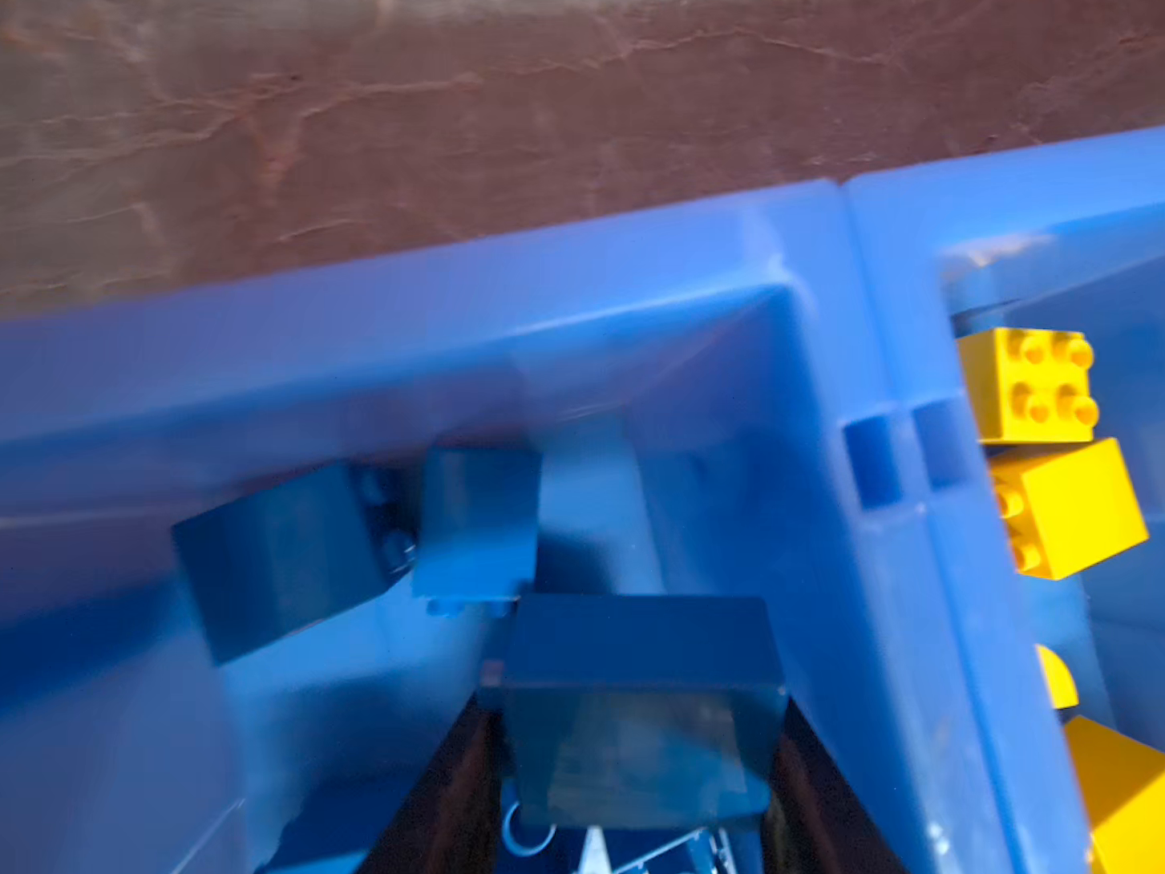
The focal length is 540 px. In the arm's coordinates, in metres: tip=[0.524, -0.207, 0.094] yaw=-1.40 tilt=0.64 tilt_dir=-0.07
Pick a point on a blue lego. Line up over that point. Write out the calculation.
Blue lego: at (645, 689)
Spot straight below the gripper: (621, 715)
Gap right in the image ≈ -0.001 m
Gap up in the image ≈ 0.011 m
Image right, in the arm's axes = (cos(yaw), sin(yaw)) = (cos(-1.40), sin(-1.40)) = (0.170, -0.985)
Image up, in the arm's axes = (-sin(yaw), cos(yaw)) = (0.985, 0.170)
Move = gap right × image right + gap up × image up = -0.001 × (0.170, -0.985) + 0.011 × (0.985, 0.170) = (0.011, 0.003) m
Target = tip + move = (0.524, -0.207) + (0.011, 0.003) = (0.535, -0.204) m
Distance to move = √(0.011² + 0.003²) = 0.011 m
Lined up already (within 0.02 m)? 0.011 < 0.02, so yes
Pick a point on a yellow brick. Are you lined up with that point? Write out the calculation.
Yellow brick: at (1025, 368)
Spot straight below the gripper: (621, 715)
Gap right in the image ≈ 0.128 m
Gap up in the image ≈ 0.069 m
Image right, in the arm's axes = (cos(yaw), sin(yaw)) = (cos(-1.40), sin(-1.40)) = (0.170, -0.985)
Image up, in the arm's axes = (-sin(yaw), cos(yaw)) = (0.985, 0.170)
Move = gap right × image right + gap up × image up = 0.128 × (0.170, -0.985) + 0.069 × (0.985, 0.170) = (0.090, -0.114) m
Target = tip + move = (0.524, -0.207) + (0.090, -0.114) = (0.614, -0.321) m
Distance to move = √(0.090² + (-0.114)²) = 0.145 m
Lined up (within 0.02 m)? 0.145 ≥ 0.02, so no
